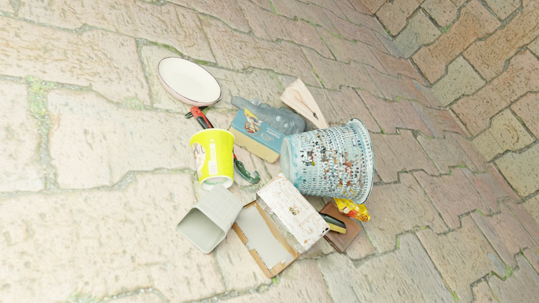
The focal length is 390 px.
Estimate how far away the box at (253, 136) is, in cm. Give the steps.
Edges: (231, 123), (280, 150)
Physical size across the line of sight ≈ 16.2 cm
Size in pixels = √((280 − 231)² + (150 − 123)²) = 56 px
Depth = focal length × physical size ÷ size in pixels = 390 × 16.2 ÷ 56 = 112.8 cm
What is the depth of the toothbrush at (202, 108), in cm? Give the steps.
Edges: (184, 117), (220, 98)
Physical size across the line of sight ≈ 11.5 cm
Size in pixels = √((220 − 184)² + (117 − 98)²) = 41 px
Depth = focal length × physical size ÷ size in pixels = 390 × 11.5 ÷ 41 = 109.4 cm
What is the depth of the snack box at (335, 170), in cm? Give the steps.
Edges: (341, 156), (341, 188)
Physical size across the line of sight ≈ 9.9 cm
Size in pixels = 188 − 156 = 32 px
Depth = focal length × physical size ÷ size in pixels = 390 × 9.9 ÷ 32 = 120.7 cm
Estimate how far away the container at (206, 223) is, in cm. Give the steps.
Edges: (232, 194), (191, 242)
Physical size across the line of sight ≈ 13.8 cm
Size in pixels = √((232 − 191)² + (242 − 194)²) = 63 px
Depth = focal length × physical size ÷ size in pixels = 390 × 13.8 ÷ 63 = 85.4 cm
